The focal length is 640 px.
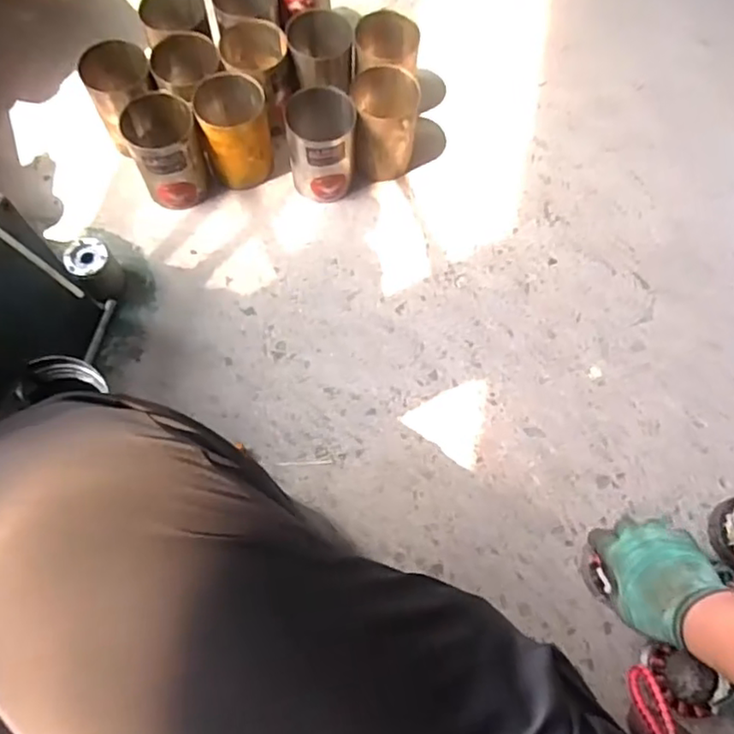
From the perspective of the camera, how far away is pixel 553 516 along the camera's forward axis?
77.6 cm

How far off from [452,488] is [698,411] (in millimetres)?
344

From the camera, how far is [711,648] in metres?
0.50

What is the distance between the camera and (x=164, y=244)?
2.882 feet

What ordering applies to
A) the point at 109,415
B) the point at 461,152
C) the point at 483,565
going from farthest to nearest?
1. the point at 461,152
2. the point at 483,565
3. the point at 109,415

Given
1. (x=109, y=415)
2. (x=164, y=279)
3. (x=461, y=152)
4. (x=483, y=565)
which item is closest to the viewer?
(x=109, y=415)

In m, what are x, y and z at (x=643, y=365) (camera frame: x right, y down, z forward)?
(0.368, -0.002, 0.846)

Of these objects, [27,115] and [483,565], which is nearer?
[483,565]

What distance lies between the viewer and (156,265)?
0.87 m

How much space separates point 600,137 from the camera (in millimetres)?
975

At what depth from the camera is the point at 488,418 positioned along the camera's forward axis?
818 mm

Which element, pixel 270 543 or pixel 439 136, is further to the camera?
pixel 439 136

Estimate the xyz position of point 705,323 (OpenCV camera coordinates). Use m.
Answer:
(0.464, -0.059, 0.873)

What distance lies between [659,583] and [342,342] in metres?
0.46

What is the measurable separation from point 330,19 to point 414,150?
0.699 ft

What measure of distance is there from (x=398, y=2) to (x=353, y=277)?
0.54 m

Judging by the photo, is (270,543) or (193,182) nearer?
(270,543)

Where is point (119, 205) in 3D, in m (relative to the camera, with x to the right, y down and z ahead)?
(-0.349, -0.227, 0.897)

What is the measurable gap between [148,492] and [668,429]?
0.72 m

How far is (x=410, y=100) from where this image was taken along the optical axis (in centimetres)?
86.5

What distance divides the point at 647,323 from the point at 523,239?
0.20 meters

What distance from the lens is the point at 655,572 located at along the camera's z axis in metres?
0.60

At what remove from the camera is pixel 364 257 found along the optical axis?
0.88 m
